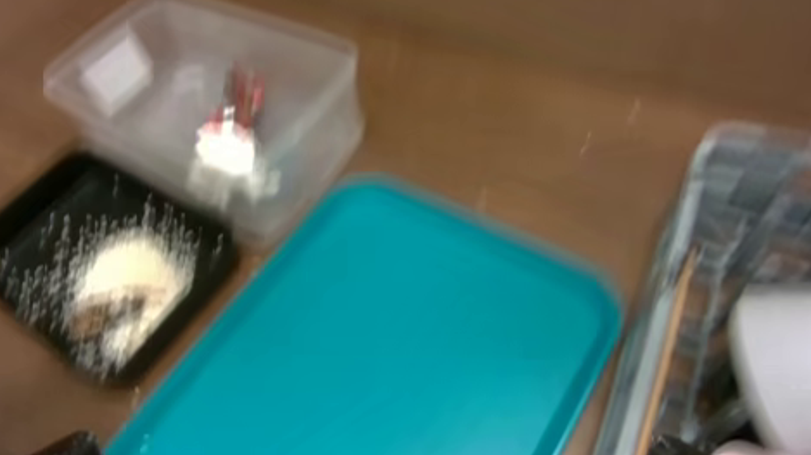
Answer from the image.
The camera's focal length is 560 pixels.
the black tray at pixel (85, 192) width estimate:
18.4 cm
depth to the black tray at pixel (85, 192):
64.8 cm
